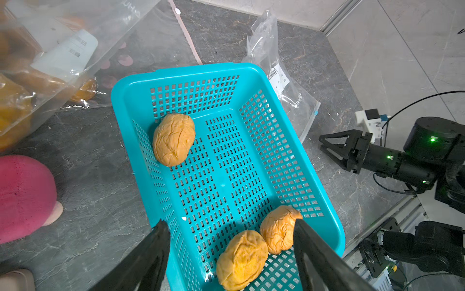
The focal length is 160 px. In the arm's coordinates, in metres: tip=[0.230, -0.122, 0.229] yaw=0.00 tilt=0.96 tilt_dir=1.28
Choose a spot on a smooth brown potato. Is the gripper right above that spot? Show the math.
Smooth brown potato: pixel (241, 262)
Going straight down, the gripper lands at: (184, 222)
Error right in the picture ≈ 0.080 m
Error up in the picture ≈ -0.049 m
Picture right, in the arm's axes = (cos(yaw), sin(yaw)) = (cos(0.00), sin(0.00)) = (1.000, 0.000)
Picture up, in the arm's axes = (-sin(yaw), cos(yaw)) = (0.000, 1.000)
Move = error right × picture right + error up × picture up = 0.080 × (1.000, 0.000) + (-0.049) × (0.000, 1.000) = (0.080, -0.049) m
Goal = tip + move = (0.230, -0.122) + (0.080, -0.049) = (0.310, -0.171) m
Distance to move = √(0.080² + (-0.049)²) = 0.094 m
Lined up (within 0.02 m)? 0.094 ≥ 0.02, so no
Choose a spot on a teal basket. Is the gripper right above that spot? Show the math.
Teal basket: pixel (246, 171)
Going straight down, the gripper lands at: (184, 222)
Error right in the picture ≈ 0.120 m
Error up in the picture ≈ 0.094 m
Picture right, in the arm's axes = (cos(yaw), sin(yaw)) = (cos(0.00), sin(0.00)) = (1.000, 0.000)
Picture up, in the arm's axes = (-sin(yaw), cos(yaw)) = (0.000, 1.000)
Move = error right × picture right + error up × picture up = 0.120 × (1.000, 0.000) + 0.094 × (0.000, 1.000) = (0.120, 0.094) m
Goal = tip + move = (0.230, -0.122) + (0.120, 0.094) = (0.350, -0.028) m
Distance to move = √(0.120² + 0.094²) = 0.152 m
Lined up (within 0.02 m)? 0.152 ≥ 0.02, so no
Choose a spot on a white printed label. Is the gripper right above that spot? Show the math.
White printed label: pixel (278, 79)
Going straight down, the gripper lands at: (184, 222)
Error right in the picture ≈ 0.192 m
Error up in the picture ≈ 0.311 m
Picture right, in the arm's axes = (cos(yaw), sin(yaw)) = (cos(0.00), sin(0.00)) = (1.000, 0.000)
Picture up, in the arm's axes = (-sin(yaw), cos(yaw)) = (0.000, 1.000)
Move = error right × picture right + error up × picture up = 0.192 × (1.000, 0.000) + 0.311 × (0.000, 1.000) = (0.192, 0.311) m
Goal = tip + move = (0.230, -0.122) + (0.192, 0.311) = (0.422, 0.189) m
Distance to move = √(0.192² + 0.311²) = 0.365 m
Lined up (within 0.02 m)? 0.365 ≥ 0.02, so no
